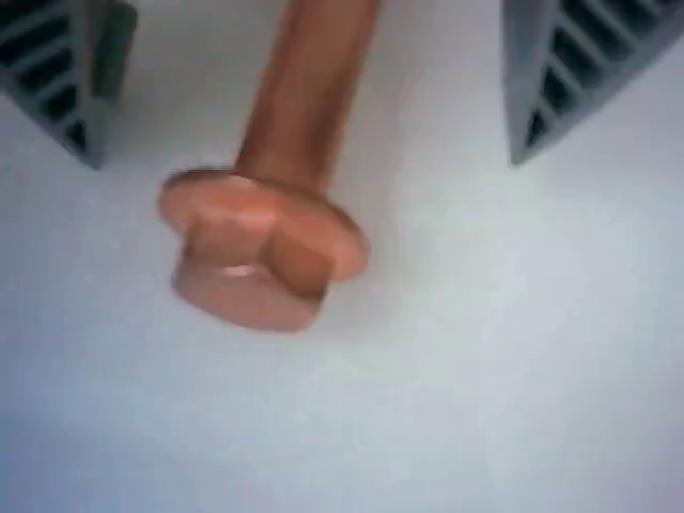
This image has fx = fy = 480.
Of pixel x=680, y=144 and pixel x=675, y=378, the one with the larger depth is pixel x=675, y=378.
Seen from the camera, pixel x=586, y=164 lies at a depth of 95mm.
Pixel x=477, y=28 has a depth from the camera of 87mm.
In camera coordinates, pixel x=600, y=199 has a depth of 97mm.
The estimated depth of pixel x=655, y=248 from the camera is 100mm.
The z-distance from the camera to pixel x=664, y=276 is 102mm.
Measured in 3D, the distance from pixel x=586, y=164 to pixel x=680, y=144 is 17mm.
